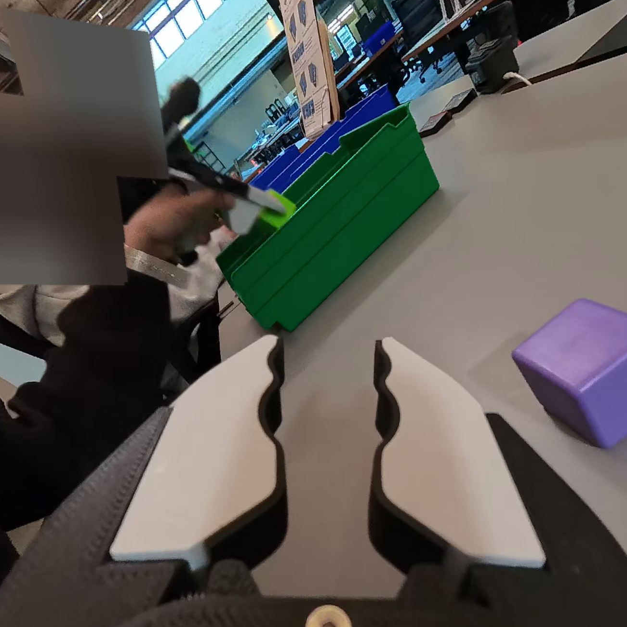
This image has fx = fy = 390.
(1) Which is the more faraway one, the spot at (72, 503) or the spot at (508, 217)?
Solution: spot at (508, 217)
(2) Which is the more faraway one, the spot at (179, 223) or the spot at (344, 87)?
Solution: spot at (344, 87)
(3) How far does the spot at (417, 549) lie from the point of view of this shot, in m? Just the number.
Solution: 0.064
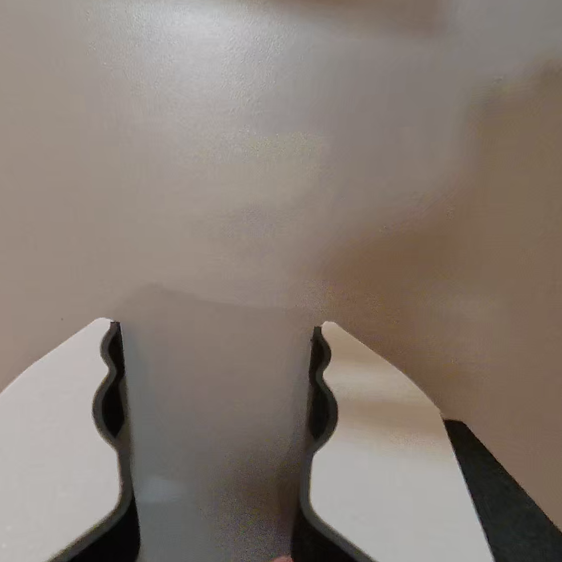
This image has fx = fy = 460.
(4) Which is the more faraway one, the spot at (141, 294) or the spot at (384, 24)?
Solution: spot at (384, 24)
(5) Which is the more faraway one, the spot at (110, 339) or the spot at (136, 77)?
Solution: spot at (136, 77)
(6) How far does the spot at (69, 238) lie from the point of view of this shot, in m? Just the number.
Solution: 0.147
